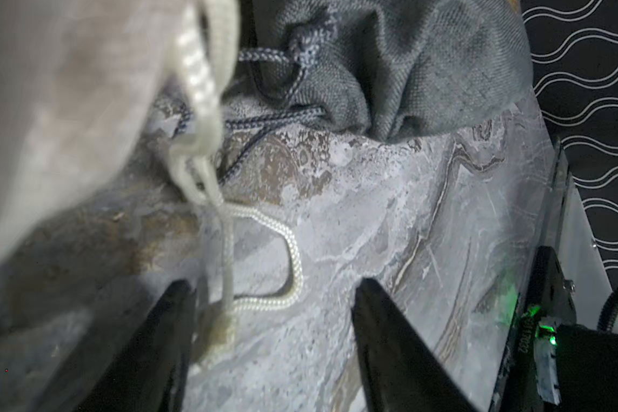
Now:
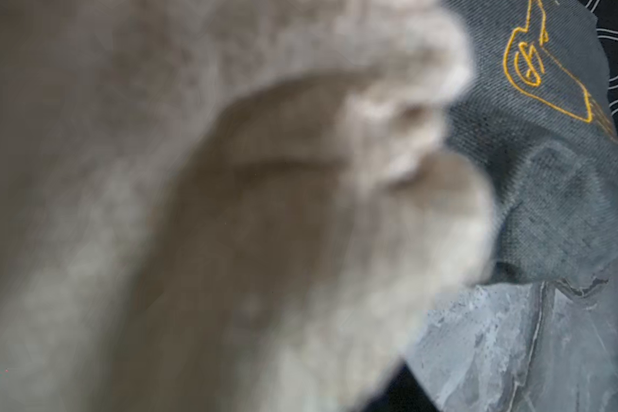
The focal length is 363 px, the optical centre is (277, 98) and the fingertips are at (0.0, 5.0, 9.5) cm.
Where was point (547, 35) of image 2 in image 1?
out of view
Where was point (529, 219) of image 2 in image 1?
[434, 73]
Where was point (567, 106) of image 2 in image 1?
out of view
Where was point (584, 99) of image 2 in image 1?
out of view
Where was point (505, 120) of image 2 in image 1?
out of view
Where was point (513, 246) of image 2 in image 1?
[419, 99]
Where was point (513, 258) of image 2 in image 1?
[418, 110]
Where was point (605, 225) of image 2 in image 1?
[499, 77]
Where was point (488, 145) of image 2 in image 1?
out of view
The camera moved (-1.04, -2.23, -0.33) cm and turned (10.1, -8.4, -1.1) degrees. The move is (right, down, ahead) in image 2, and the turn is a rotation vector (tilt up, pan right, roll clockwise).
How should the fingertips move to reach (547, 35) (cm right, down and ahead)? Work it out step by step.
Same point in image 1: out of view, so can't triangulate
Depth by eye ≈ 16.8 cm
Right of the camera ≈ 12.5 cm
Down from the camera ≈ -2.7 cm
From the fingertips = (right, down, depth) - fingertips = (12.5, -2.7, 16.8) - (0.0, 5.0, 9.5) = (12.5, -7.7, 7.3) cm
Would the fingertips close on that exact spot? no
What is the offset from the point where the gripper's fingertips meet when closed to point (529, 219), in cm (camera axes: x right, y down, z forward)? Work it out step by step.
Same point in image 1: (434, 73)
Lens distortion: small, but non-square pixels can throw off triangulation
Depth by eye ≈ 11.2 cm
Right of the camera ≈ 7.8 cm
Down from the camera ≈ 3.5 cm
From the fingertips = (right, down, depth) - fingertips = (7.8, 3.5, 11.2) - (0.0, 5.0, 9.5) = (7.8, -1.5, 1.7) cm
Would the fingertips close on that exact spot? no
